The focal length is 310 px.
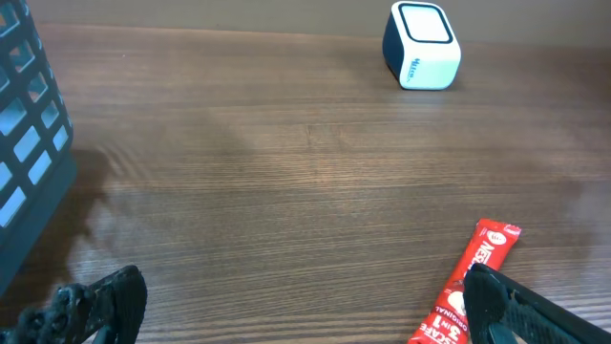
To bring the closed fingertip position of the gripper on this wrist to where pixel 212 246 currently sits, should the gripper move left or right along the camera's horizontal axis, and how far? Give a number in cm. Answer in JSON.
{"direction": "left", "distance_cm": 7.6}

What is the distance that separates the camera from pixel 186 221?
0.264 m

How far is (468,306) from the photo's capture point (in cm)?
8.9

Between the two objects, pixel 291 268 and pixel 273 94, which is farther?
pixel 273 94

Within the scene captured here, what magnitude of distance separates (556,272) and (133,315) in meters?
0.322

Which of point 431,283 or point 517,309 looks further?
point 431,283

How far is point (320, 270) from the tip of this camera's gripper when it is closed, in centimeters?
15.6

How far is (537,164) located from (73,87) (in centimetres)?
58.0

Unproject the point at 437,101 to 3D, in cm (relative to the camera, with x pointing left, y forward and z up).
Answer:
(-18.9, 44.9, 10.3)

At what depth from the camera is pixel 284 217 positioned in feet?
0.909

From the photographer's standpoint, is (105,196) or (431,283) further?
(105,196)

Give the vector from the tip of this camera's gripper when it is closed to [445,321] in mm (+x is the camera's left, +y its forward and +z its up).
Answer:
(-97, 118, -70)

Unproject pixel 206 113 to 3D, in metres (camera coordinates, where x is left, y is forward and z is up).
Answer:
(0.122, 0.374, 0.072)

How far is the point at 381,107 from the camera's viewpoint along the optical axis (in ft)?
1.383

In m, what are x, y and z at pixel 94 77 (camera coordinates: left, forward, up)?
(0.282, 0.405, 0.125)

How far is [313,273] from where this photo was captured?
242mm

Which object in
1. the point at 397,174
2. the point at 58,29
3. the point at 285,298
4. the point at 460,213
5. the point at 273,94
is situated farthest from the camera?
the point at 58,29

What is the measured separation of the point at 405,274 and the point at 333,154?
14.9 cm

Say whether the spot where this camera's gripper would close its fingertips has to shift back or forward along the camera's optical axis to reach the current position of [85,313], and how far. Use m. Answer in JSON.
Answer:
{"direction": "back", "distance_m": 0.027}

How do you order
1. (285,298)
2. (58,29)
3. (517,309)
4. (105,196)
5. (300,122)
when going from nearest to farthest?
(517,309) < (285,298) < (105,196) < (300,122) < (58,29)

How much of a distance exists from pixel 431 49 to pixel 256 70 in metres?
0.252

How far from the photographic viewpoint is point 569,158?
1.261ft

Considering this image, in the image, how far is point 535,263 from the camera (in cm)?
27.0

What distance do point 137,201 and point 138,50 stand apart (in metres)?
0.310

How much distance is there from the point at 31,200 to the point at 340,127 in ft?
0.971

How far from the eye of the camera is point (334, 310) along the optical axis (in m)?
0.224

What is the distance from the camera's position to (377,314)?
8.82 inches
